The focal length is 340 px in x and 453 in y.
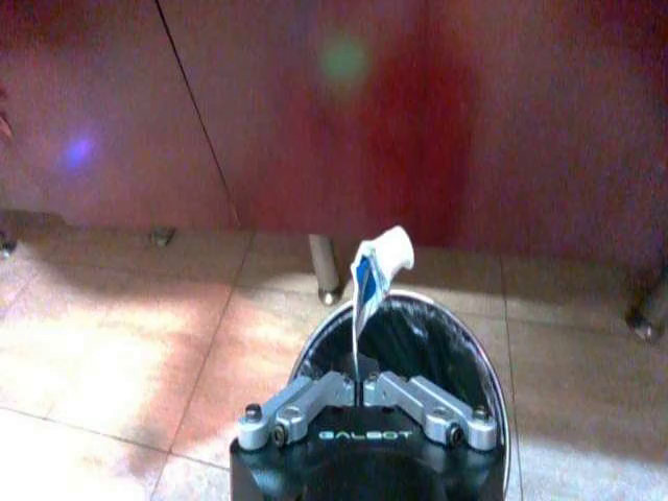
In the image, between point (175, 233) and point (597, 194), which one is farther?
point (175, 233)

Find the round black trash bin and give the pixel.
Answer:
(475,360)

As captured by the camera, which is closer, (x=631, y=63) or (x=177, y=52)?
(x=631, y=63)

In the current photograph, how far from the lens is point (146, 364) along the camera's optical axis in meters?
0.757

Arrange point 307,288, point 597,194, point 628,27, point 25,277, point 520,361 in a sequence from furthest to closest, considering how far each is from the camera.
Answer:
point 25,277
point 307,288
point 520,361
point 597,194
point 628,27

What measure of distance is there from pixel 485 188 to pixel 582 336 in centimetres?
38.4

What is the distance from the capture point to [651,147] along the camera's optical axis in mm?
378

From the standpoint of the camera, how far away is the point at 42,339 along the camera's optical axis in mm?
837

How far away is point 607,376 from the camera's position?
60.6 centimetres

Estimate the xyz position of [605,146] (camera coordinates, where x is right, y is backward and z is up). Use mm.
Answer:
(309, -388, 96)

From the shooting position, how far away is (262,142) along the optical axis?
0.492 m

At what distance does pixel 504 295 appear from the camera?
2.351 feet

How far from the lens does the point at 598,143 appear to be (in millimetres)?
388

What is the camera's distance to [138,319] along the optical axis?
826 mm

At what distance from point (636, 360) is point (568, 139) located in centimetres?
42.9

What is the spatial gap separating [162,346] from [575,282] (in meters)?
0.911

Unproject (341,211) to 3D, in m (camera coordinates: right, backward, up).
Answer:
(0.007, -0.535, 0.054)

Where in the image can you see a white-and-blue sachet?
(373, 273)

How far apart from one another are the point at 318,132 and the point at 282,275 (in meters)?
0.418
